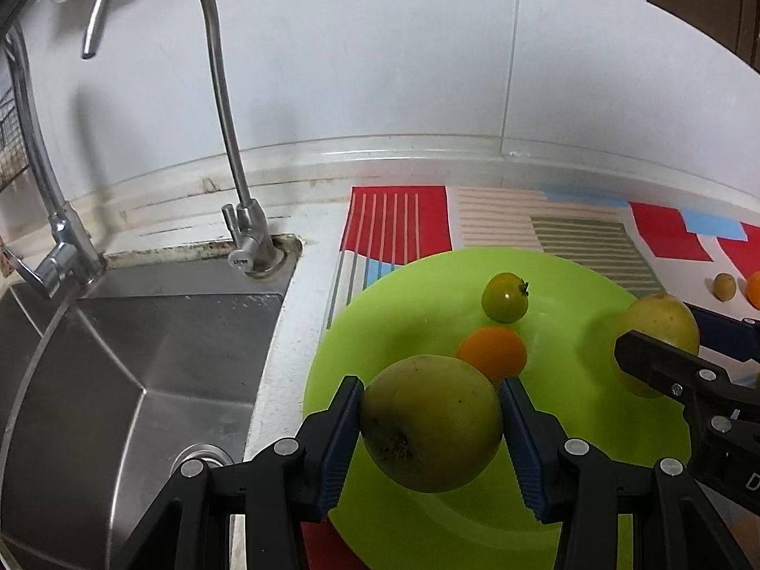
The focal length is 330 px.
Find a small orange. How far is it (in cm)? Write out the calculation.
Location: (493, 354)
Edge pixels: (471, 333), (521, 371)
Apparent span = √((521 − 471)² + (371 − 333)²) = 63 px
Actual span ≈ 3.2 cm
Depth = focal length × actual span / apparent span = 330 × 3.2 / 63 = 16.8 cm
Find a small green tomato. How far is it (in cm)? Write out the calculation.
Location: (505, 296)
Edge pixels: (481, 298), (528, 298)
Apparent span = 528 − 481 = 47 px
Actual span ≈ 2.8 cm
Depth = focal length × actual span / apparent span = 330 × 2.8 / 47 = 19.7 cm
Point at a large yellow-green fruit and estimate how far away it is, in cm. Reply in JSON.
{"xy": [432, 421], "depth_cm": 9.2}
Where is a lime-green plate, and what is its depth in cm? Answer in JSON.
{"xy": [413, 321], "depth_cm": 19.3}
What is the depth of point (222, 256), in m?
0.272
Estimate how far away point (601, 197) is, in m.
0.320
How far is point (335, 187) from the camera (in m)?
0.307
